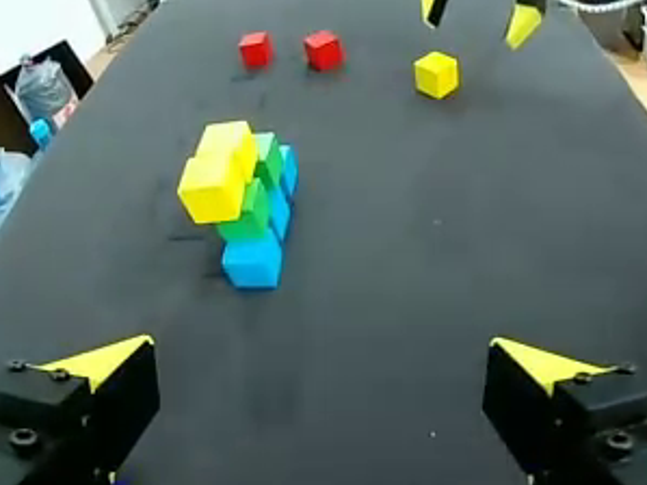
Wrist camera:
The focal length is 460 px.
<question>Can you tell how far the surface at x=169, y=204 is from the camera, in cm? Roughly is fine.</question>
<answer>Approximately 39 cm</answer>
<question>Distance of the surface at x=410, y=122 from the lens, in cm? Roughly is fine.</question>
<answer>Approximately 40 cm</answer>
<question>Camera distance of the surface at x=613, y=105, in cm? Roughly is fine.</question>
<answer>Approximately 36 cm</answer>
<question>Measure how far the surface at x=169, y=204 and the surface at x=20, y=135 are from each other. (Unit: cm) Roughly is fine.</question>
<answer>Approximately 182 cm</answer>
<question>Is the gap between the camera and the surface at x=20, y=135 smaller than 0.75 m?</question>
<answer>No</answer>
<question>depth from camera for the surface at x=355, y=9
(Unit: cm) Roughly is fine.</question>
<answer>Approximately 57 cm</answer>
